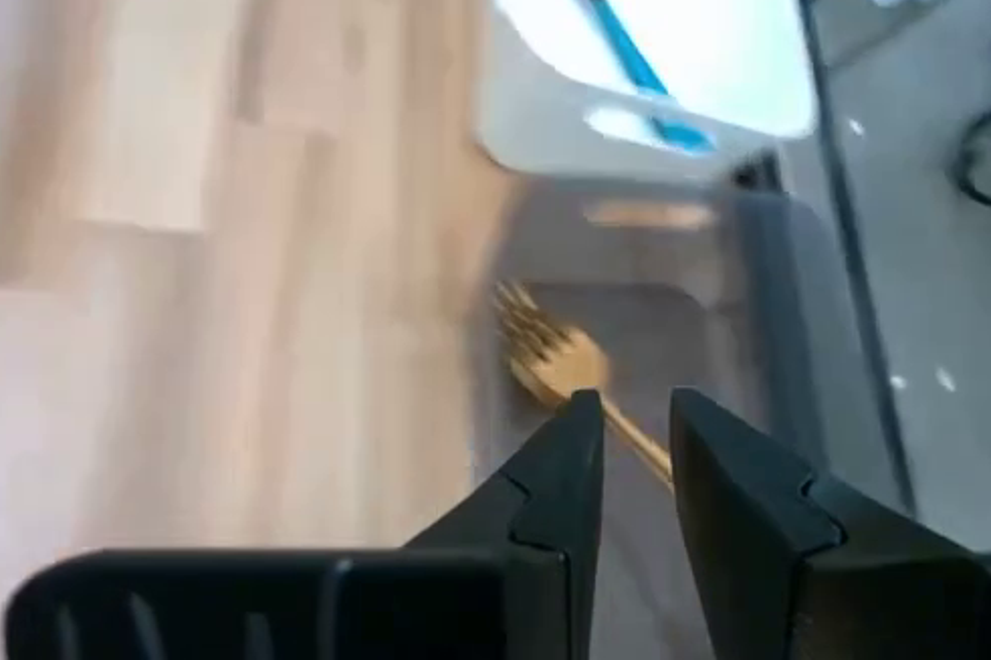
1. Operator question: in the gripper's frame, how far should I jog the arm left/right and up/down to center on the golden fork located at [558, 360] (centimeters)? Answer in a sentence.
To center the golden fork located at [558, 360] on the tool axis, the gripper moves 2.1 cm to the left and 5.2 cm down.
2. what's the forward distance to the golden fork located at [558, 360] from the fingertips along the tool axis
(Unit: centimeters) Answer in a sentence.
Along the tool axis, the golden fork located at [558, 360] sits beyond the tool tip by 12.6 cm.
